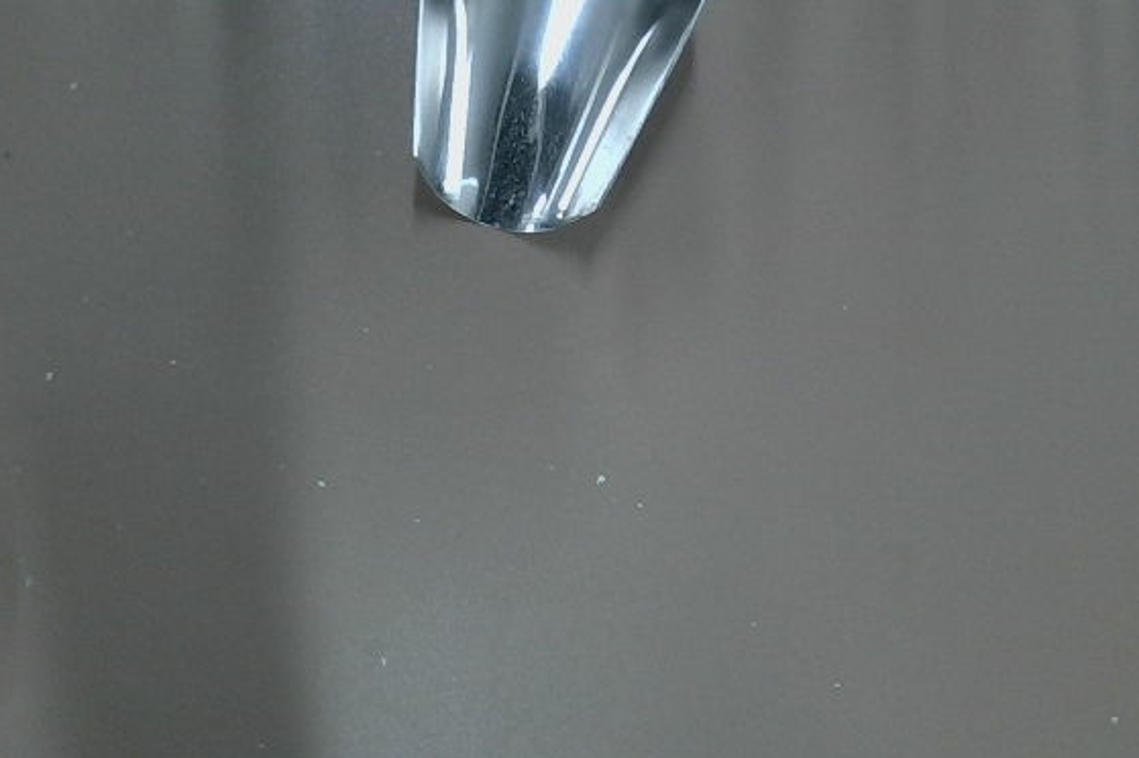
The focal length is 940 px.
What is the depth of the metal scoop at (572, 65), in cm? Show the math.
Real size ≈ 8.8 cm
Endpoints: (417, 61), (673, 69)
Apparent size = √((673 - 417)² + (69 - 61)²) = 256 px
Distance from the camera = focal length × real size / apparent size = 940 × 8.8 / 256 = 32.3 cm
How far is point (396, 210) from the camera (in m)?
0.344
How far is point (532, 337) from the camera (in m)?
0.349
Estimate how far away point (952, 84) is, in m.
0.358
